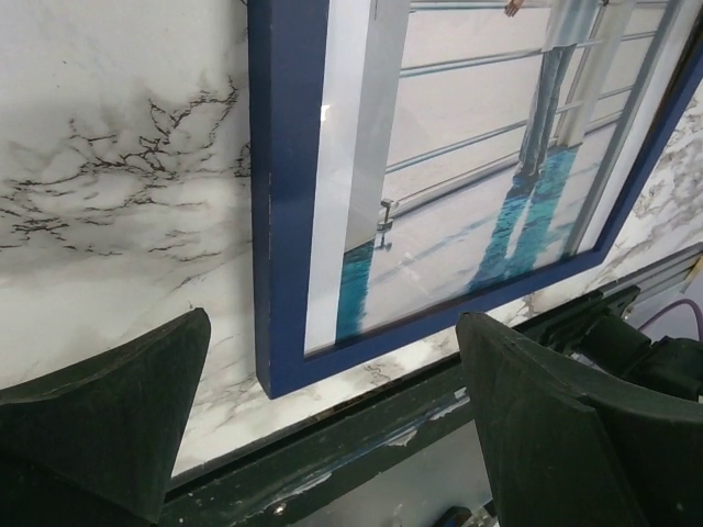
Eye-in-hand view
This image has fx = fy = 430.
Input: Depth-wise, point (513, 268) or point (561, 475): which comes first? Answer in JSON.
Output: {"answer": "point (561, 475)"}
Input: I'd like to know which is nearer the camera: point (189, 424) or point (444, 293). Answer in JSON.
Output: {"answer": "point (189, 424)"}
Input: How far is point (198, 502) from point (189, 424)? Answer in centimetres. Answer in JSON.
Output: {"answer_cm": 9.0}
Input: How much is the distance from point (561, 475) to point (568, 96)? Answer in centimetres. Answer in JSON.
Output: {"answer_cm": 25.5}
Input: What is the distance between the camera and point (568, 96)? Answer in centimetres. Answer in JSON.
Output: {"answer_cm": 26.6}
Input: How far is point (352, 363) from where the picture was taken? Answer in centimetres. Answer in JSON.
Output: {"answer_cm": 26.6}
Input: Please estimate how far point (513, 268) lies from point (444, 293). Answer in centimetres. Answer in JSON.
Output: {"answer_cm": 7.2}
